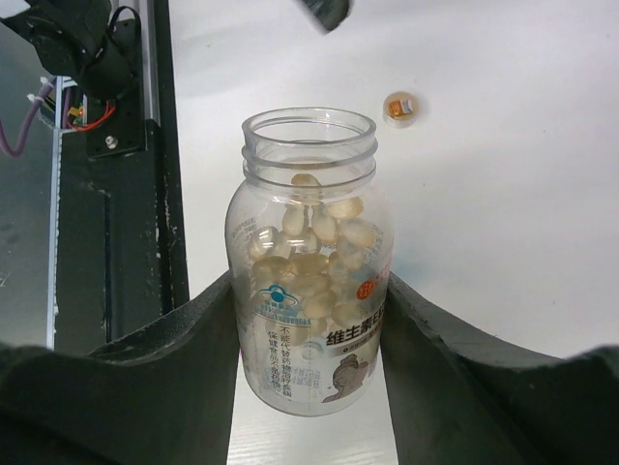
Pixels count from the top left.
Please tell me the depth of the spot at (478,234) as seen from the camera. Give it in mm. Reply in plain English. The spot at (478,234) appears at a camera distance of 386 mm.
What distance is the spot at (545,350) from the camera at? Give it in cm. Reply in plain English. The spot at (545,350) has a depth from the camera of 34.9 cm.
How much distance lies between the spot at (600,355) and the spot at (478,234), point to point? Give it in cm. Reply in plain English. The vector from the spot at (600,355) to the spot at (478,234) has a length of 37.6 cm.
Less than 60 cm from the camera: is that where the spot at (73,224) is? Yep
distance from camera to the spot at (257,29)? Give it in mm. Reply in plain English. From the lens, the spot at (257,29) is about 492 mm away.
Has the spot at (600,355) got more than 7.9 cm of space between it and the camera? Nope
